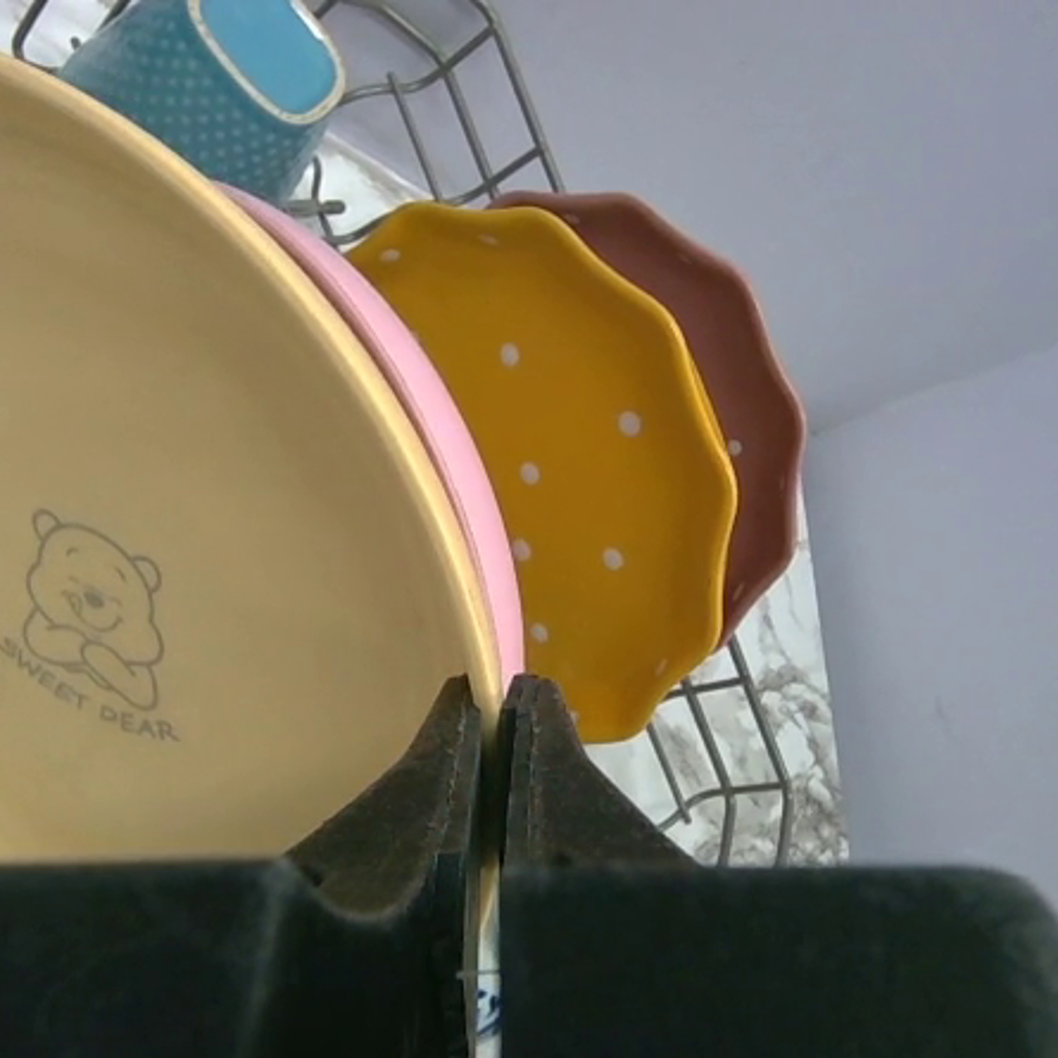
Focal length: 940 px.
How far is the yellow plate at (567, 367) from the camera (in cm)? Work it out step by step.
True span ~ 16.1 cm
Edges: (480, 213), (681, 675)
Span in the image = sqrt((681 - 480)**2 + (675 - 213)**2) = 504 px
Distance from the camera = focal length * true span / span in the image = 940 * 16.1 / 504 = 30.0 cm
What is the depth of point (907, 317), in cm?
65.7
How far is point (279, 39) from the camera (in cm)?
28.7
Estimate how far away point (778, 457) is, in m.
0.327
